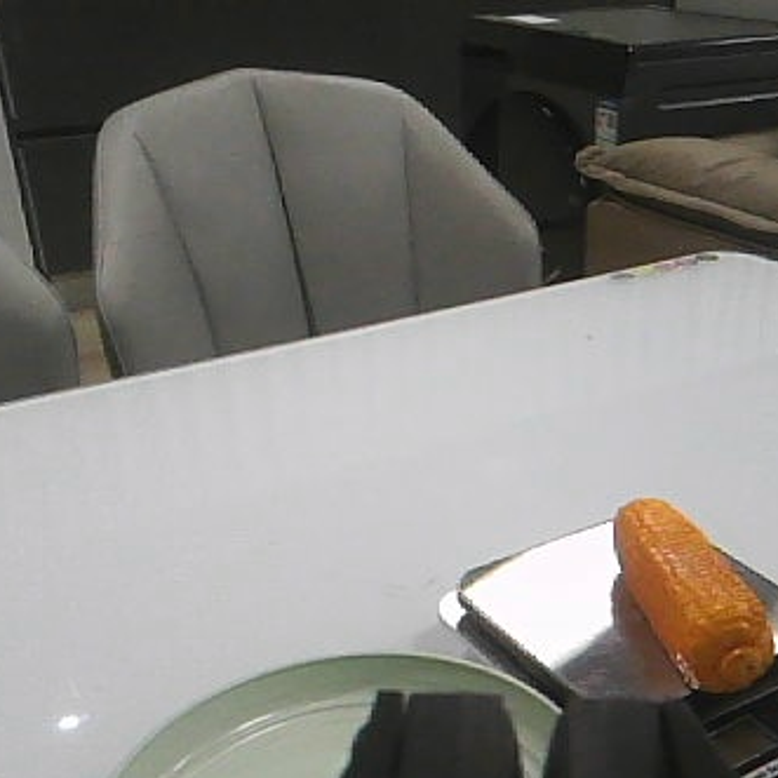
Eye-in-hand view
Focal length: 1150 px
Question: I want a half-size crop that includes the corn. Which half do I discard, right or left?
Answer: left

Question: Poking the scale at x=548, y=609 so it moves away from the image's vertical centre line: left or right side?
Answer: left

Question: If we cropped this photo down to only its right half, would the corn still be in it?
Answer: yes

